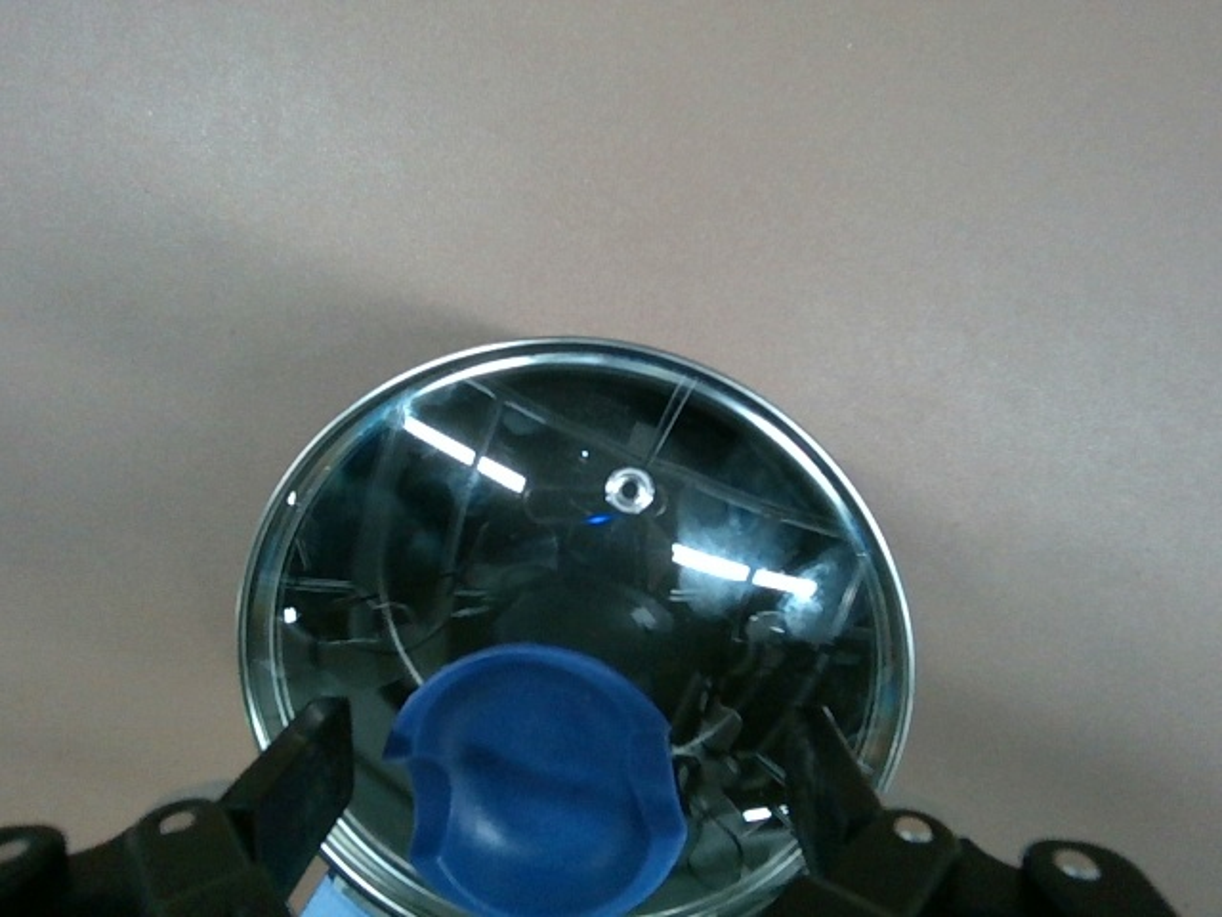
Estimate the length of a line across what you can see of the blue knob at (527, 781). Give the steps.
Real size ≈ 5.2 cm
Endpoints: (409, 781), (674, 781)
Size in the image = 674 - 409 = 265 px
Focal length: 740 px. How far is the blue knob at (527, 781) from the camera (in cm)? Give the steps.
Depth = focal length * real size / size in the image = 740 * 5.2 / 265 = 14.5 cm
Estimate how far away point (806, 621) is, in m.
0.185
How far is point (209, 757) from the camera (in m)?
0.286
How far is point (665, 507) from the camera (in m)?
0.187
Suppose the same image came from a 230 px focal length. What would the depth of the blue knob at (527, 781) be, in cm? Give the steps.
Depth = focal length * real size / size in the image = 230 * 5.2 / 265 = 4.5 cm
